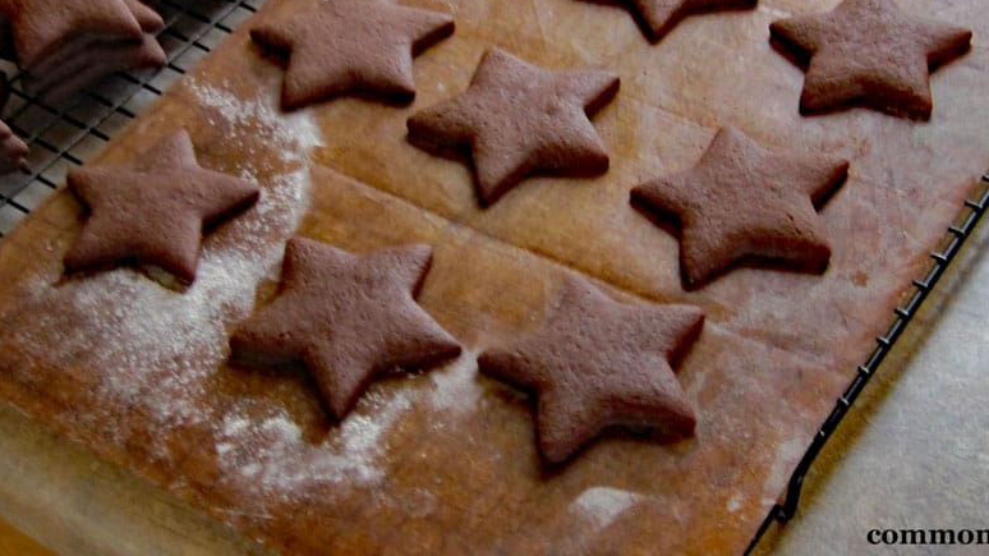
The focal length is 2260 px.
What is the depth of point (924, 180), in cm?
70.2
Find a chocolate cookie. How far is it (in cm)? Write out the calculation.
Pixel: (345, 320)
Edges: (231, 335), (424, 311)
Span in pixels = sqrt((424 - 231)^2 + (335 - 311)^2) = 194 px
Actual span ≈ 5.7 cm
Depth = focal length * actual span / span in pixels = 2260 * 5.7 / 194 = 66.4 cm
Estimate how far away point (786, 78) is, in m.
0.74
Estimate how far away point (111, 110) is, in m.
0.74
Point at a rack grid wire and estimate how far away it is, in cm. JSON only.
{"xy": [197, 27], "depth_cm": 77.5}
